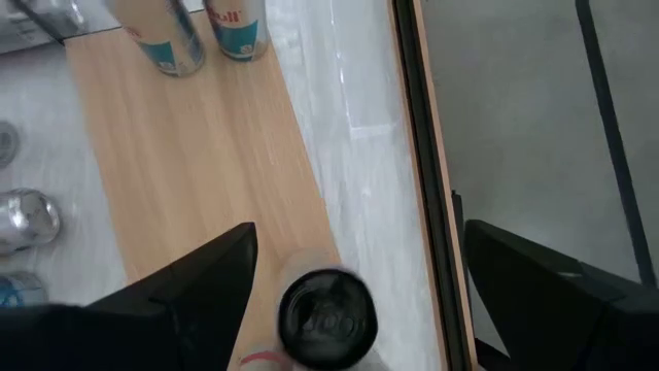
The canned beverage at (22, 288): left or right of the hand?
Answer: The canned beverage at (22, 288)? left.
The silver can at (28, 210): left or right of the hand?
Answer: The silver can at (28, 210)? left.
how much further does the gripper need to advance to be level with the silver can at (28, 210)
Answer: Still 17.6 centimetres.
How far forward along the tool axis does the canned beverage at (22, 288) sit relative to the gripper's fingertips?
Answer: Roughly 14.9 centimetres ahead of the tips.
